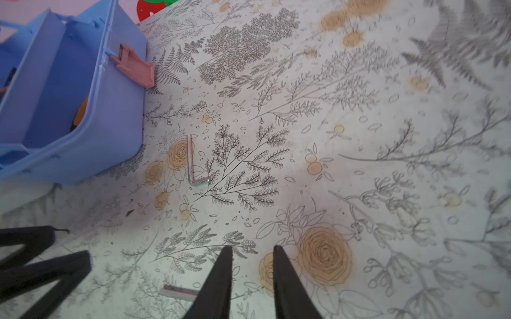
Measured along the approach axis, the fingertips are short of the pink latch seen at x=139, y=70 by 23.9 cm.
To center on the pink latch seen at x=139, y=70, the arm must translate left.
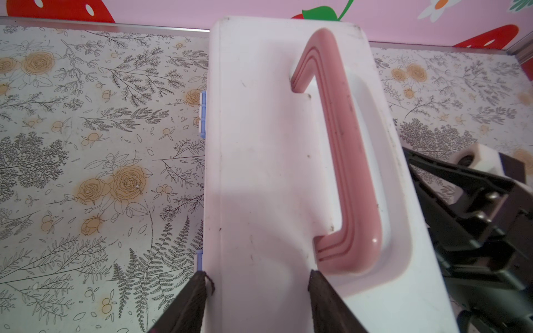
To center on the pink handle seen at x=347, y=250, the arm must translate right.
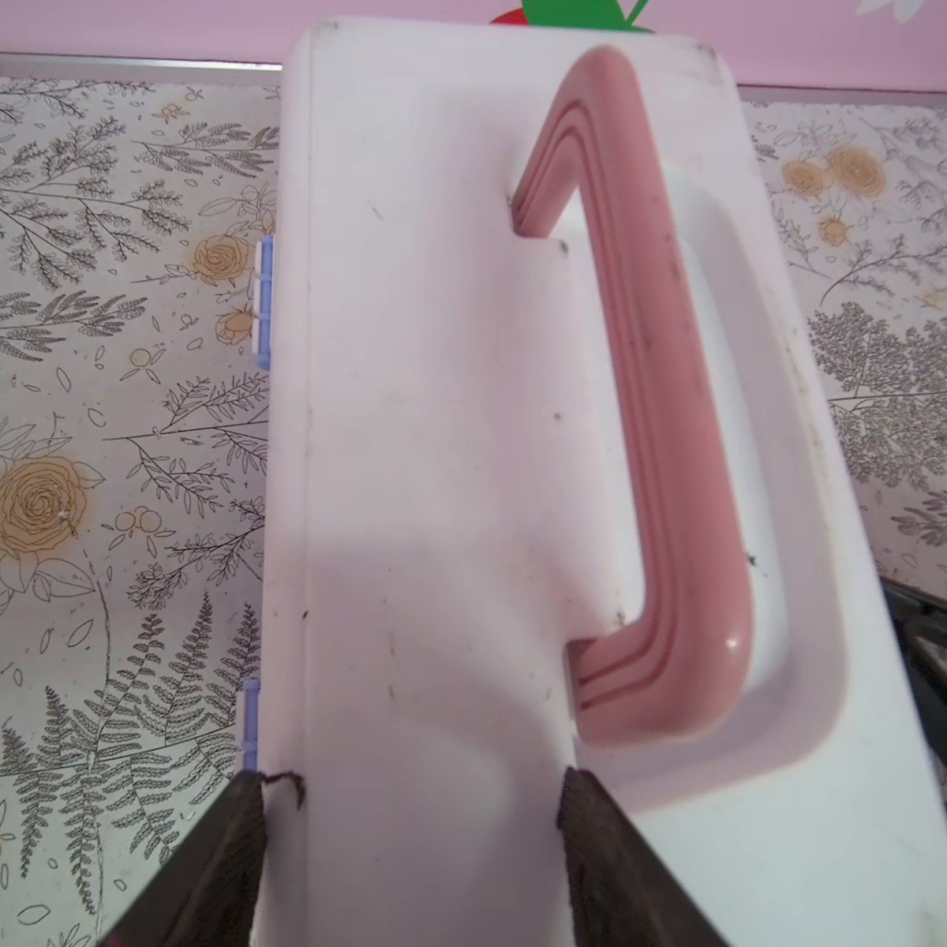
To center on the pink handle seen at x=656, y=675, the arm must translate right.
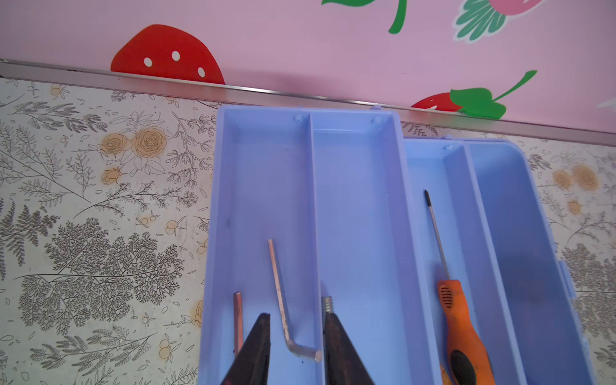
To center on the tool kit seen at x=330, y=223, the arm must translate right.
